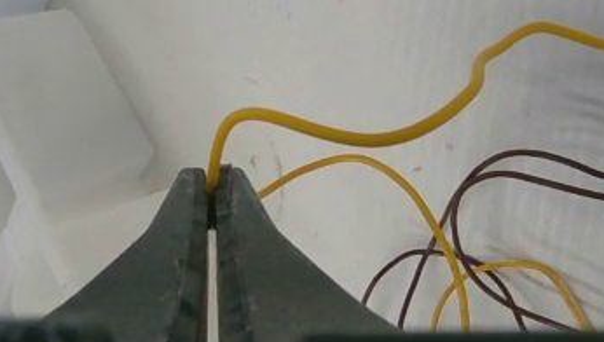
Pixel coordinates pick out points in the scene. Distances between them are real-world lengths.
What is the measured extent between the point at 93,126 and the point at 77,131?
10mm

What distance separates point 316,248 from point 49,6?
22.4 cm

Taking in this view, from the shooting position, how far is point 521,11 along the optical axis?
226mm

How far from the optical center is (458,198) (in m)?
0.262

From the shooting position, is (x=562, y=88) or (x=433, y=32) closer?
(x=562, y=88)

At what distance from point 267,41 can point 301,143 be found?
0.044m

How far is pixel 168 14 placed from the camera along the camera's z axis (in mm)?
345

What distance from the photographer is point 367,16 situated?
0.266 meters

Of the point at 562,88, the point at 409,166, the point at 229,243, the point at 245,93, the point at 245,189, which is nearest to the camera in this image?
the point at 229,243

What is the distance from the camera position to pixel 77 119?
36.3 centimetres

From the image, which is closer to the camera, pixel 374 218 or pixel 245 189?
pixel 245 189

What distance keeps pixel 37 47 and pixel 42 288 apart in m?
0.126

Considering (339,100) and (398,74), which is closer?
(398,74)

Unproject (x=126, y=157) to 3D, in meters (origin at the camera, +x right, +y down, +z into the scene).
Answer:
(-0.089, -0.007, 0.371)

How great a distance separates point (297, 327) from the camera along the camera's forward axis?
0.247ft

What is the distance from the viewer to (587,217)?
23.3 cm

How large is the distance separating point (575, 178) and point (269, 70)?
0.422 feet

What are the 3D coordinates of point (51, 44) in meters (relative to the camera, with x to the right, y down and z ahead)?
(-0.133, -0.067, 0.379)

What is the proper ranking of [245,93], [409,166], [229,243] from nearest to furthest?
[229,243]
[409,166]
[245,93]

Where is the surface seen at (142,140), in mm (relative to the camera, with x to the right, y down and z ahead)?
(-84, -17, 382)

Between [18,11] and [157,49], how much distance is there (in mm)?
89

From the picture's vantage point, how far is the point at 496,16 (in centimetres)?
23.3

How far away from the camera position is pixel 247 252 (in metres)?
0.098
